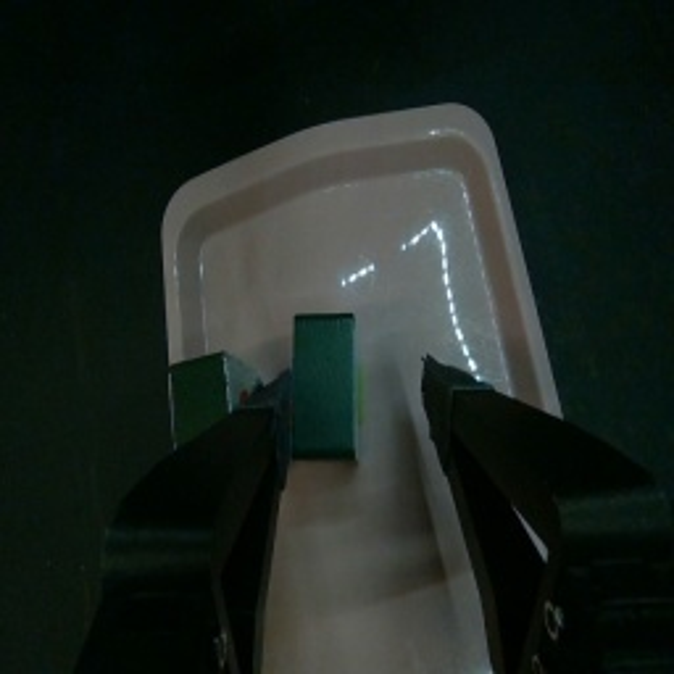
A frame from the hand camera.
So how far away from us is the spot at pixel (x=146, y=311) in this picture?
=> 19.5 cm.
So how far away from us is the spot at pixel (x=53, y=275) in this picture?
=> 20.4 cm.
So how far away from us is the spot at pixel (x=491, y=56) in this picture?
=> 20.1 cm.
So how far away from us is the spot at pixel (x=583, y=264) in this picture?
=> 17.7 cm.
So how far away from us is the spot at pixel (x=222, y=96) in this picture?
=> 21.2 cm.
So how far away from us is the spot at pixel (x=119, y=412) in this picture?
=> 18.8 cm.
